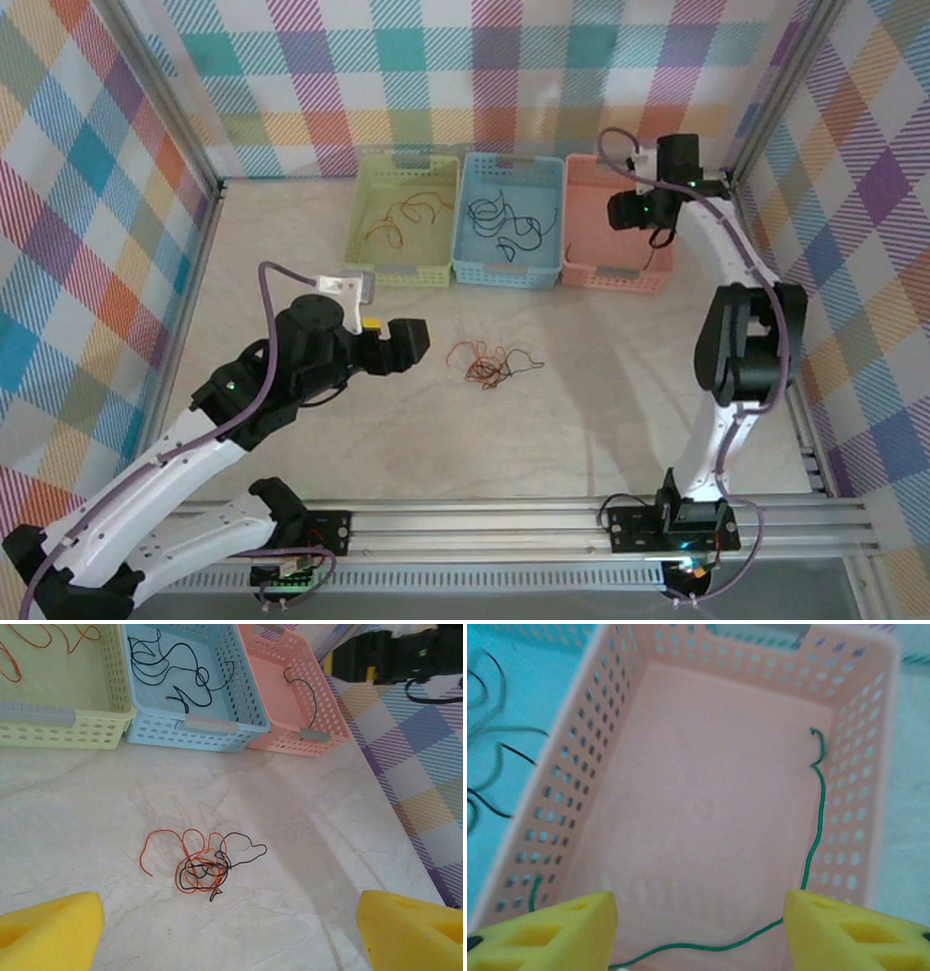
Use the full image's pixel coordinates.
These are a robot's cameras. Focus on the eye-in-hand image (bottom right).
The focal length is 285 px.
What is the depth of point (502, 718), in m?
0.27
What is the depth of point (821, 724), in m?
0.27
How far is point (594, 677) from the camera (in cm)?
20.8
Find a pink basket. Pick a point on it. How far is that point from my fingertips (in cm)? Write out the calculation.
Where the fingertips would meet: pixel (699, 905), depth ≈ 9.3 cm
Pink basket: pixel (611, 739), depth ≈ 25.6 cm
Forward = object depth - fingertip depth = 25.6 - 9.3 = 16.3 cm
Right of the fingertips ≈ -7.6 cm
Down from the fingertips ≈ -8.8 cm
Total distance = √(forward² + right² + down²) = √(16.3² + (-7.6)² + (-8.8)²) = 20.0 cm
